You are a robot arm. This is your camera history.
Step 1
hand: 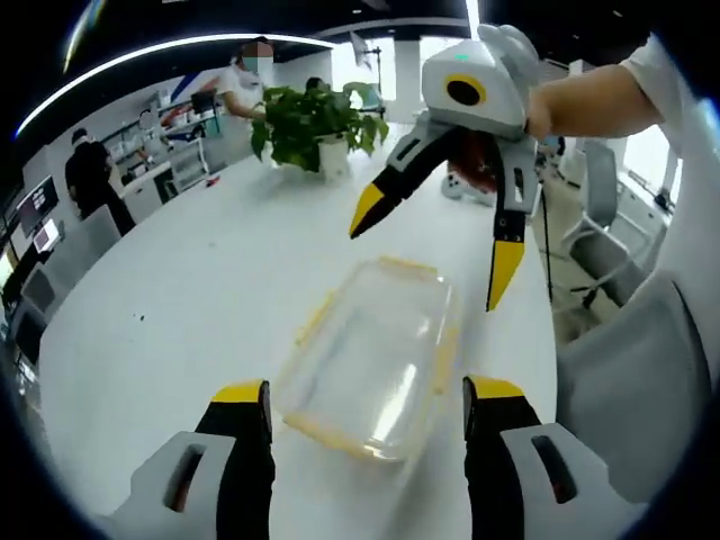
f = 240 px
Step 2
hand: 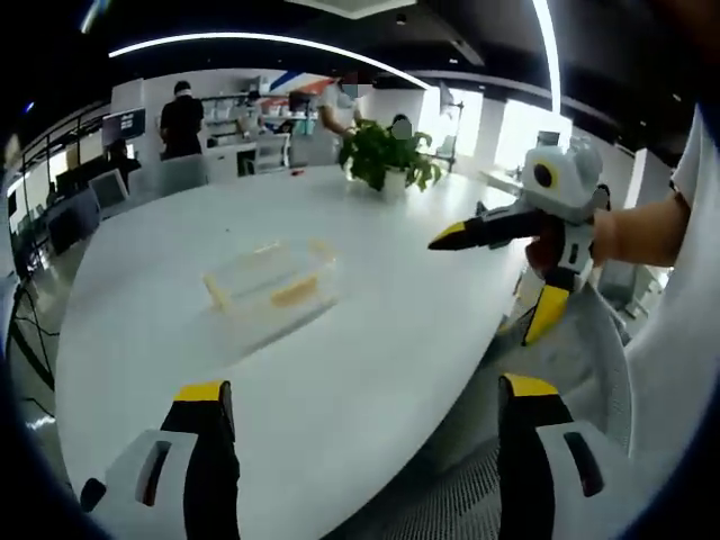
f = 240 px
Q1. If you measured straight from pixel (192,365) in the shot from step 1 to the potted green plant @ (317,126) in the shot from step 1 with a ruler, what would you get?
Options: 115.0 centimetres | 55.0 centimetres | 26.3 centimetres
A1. 55.0 centimetres

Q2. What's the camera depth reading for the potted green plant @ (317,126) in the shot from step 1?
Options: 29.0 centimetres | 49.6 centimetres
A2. 49.6 centimetres

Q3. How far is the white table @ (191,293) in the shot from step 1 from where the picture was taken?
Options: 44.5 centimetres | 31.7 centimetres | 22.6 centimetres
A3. 31.7 centimetres

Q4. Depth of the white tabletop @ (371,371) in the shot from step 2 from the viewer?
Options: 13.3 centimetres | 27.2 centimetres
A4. 27.2 centimetres

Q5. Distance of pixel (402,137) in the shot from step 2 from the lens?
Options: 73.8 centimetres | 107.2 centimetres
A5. 73.8 centimetres

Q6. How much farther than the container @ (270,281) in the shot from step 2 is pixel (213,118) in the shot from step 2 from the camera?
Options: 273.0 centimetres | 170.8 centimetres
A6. 273.0 centimetres

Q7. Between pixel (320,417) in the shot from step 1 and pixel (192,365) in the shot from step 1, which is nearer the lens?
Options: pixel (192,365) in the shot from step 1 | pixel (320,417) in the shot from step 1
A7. pixel (320,417) in the shot from step 1

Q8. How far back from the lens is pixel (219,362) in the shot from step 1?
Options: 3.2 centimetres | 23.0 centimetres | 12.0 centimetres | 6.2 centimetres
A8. 23.0 centimetres

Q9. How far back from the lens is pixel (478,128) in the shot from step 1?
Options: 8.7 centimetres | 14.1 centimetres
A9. 14.1 centimetres

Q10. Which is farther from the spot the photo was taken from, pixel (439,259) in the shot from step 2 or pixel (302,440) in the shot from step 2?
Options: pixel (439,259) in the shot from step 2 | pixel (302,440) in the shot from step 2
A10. pixel (439,259) in the shot from step 2

